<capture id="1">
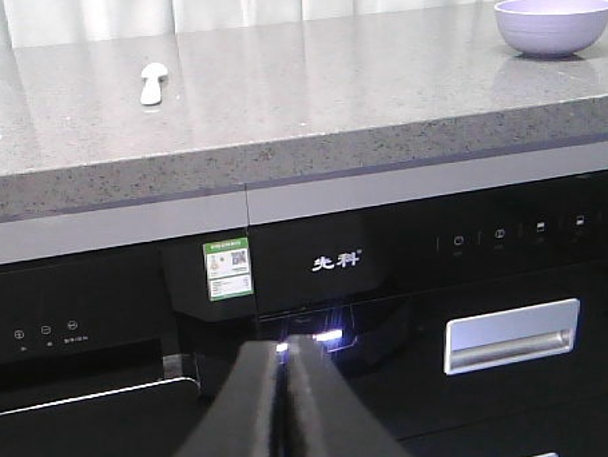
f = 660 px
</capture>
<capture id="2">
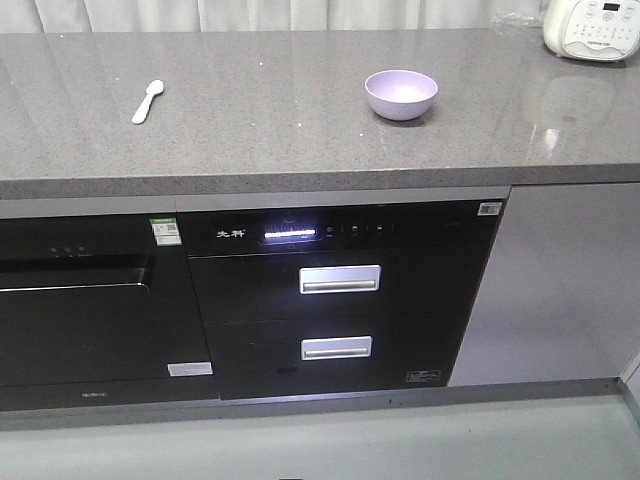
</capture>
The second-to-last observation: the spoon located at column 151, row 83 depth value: 76.8 centimetres
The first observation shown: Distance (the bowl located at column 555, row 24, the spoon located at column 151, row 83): 45.9 centimetres
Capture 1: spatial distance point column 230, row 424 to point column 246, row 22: 114.2 centimetres
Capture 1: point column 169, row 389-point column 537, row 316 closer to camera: point column 169, row 389
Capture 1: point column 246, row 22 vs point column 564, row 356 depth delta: 35.0 centimetres
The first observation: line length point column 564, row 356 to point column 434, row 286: 21.0 centimetres
